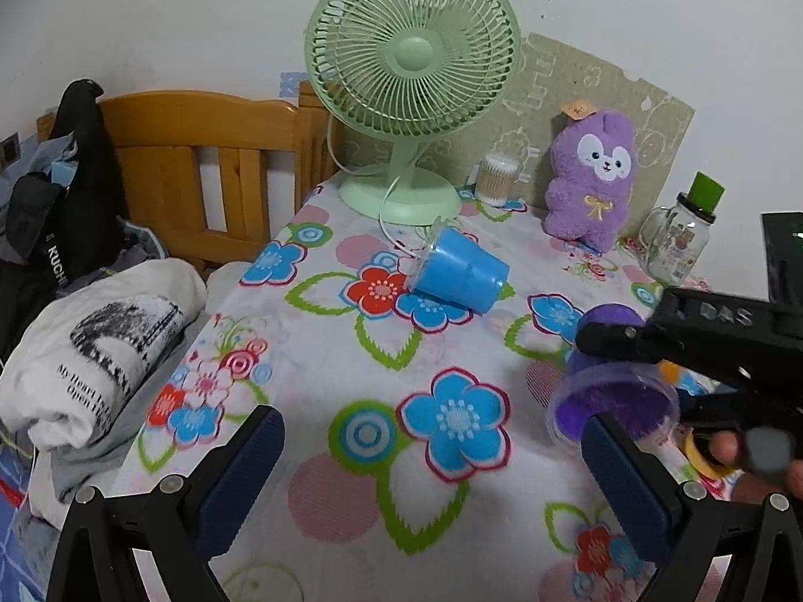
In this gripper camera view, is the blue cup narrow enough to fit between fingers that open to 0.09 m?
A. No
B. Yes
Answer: B.
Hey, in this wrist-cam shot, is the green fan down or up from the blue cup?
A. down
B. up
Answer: B.
